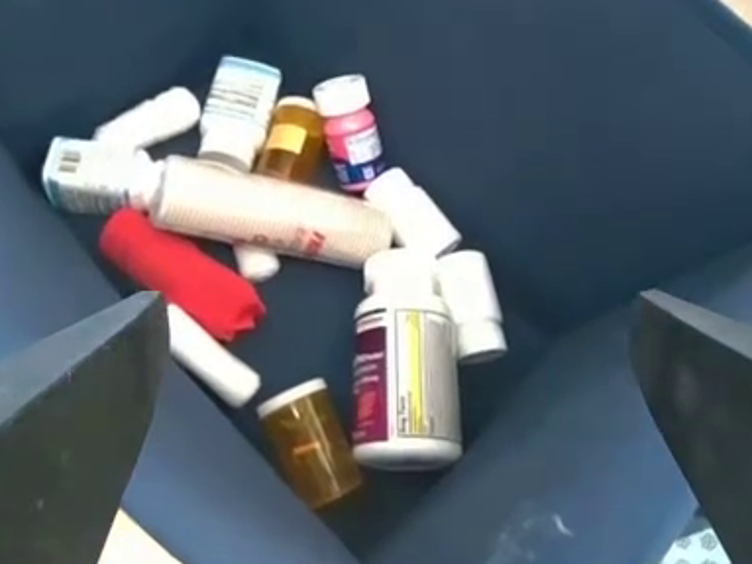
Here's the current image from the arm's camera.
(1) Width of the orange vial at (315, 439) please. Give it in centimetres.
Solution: It's about 4.5 cm across.
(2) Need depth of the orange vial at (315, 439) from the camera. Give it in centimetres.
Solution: I'd estimate 38.3 cm.
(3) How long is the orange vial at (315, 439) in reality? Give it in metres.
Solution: That's around 0.071 m.
